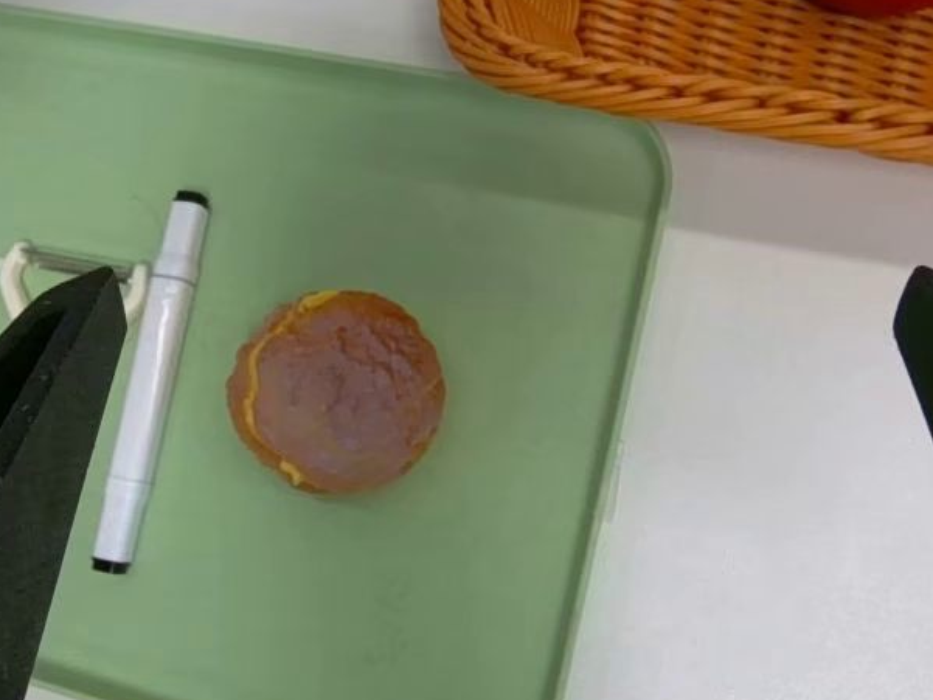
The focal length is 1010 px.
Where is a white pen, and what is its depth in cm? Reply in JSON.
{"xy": [173, 273], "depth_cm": 40.4}
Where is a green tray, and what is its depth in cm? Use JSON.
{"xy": [331, 630], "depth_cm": 37.8}
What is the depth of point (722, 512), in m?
0.37
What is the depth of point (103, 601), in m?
0.39
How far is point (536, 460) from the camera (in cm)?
37.9
